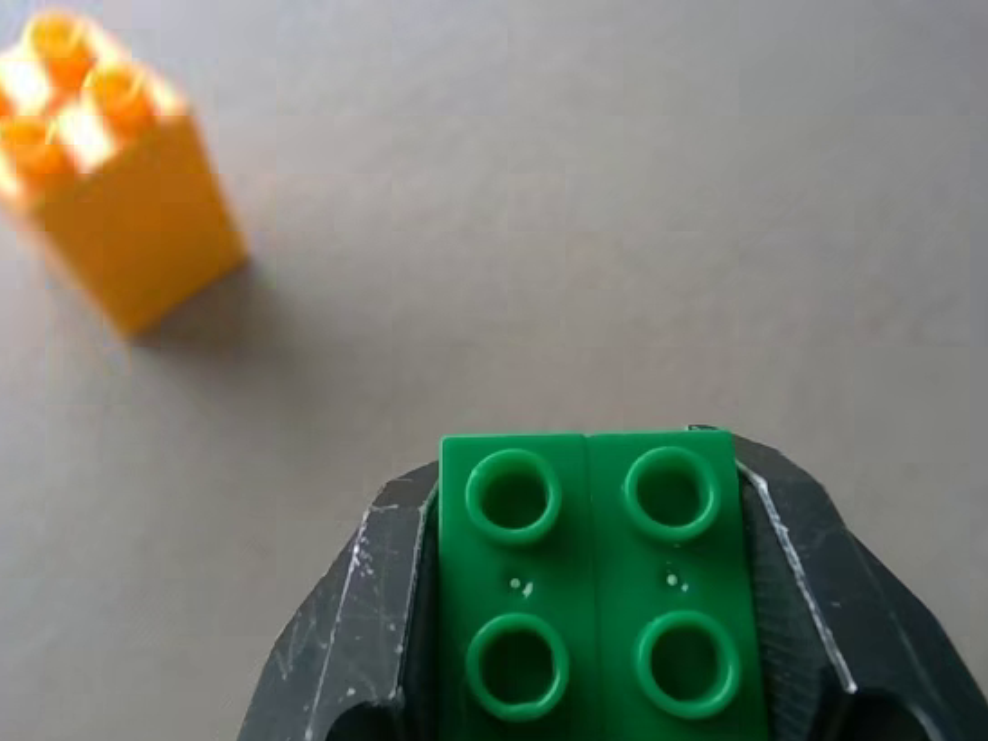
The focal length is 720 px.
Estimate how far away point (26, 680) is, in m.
0.12
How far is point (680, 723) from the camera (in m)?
0.07
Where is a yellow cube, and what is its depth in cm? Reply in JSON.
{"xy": [83, 143], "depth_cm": 12.0}
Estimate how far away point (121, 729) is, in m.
0.11
